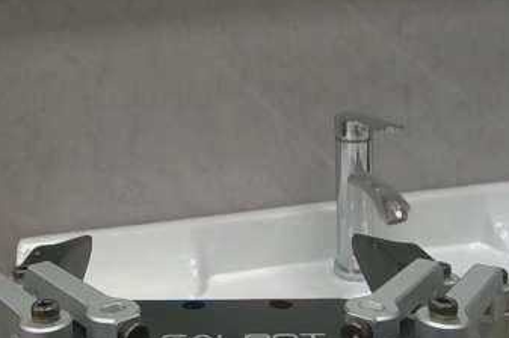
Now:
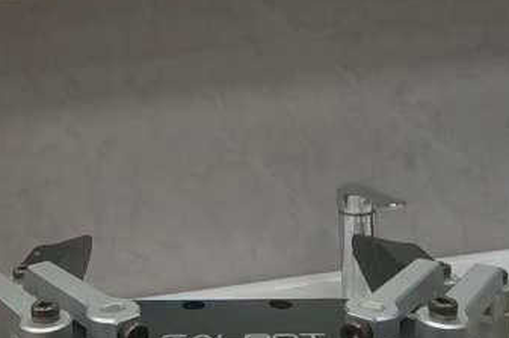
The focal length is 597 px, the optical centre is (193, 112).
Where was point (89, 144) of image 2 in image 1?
[88, 71]
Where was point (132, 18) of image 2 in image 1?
out of view
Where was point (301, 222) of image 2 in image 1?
[298, 152]
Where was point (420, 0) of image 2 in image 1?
out of view
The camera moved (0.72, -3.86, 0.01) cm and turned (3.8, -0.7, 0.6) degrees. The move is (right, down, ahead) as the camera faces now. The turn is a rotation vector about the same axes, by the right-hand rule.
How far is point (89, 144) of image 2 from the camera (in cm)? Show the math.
Match in image 1: (88, 71)
Lens distortion: small
Without the rotation = (88, 71) rotated by (-3.8, 0.7, -0.6) degrees = (96, 112)
Parallax in y = 112 - 144 = -32 px
Pixels from centre = 112 - 112 = 0 px
Depth = (focal length * move down - pixels from centre * move ahead) / parallax = (597 * (-3.86) - 0 * 0.01) / (-32) = (-2304.42 - 0) / (-32) = -2304.42 / (-32) = 72.0 cm
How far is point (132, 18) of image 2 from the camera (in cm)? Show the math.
Match in image 1: out of view, so can't triangulate
Depth ≈ 70.1 cm
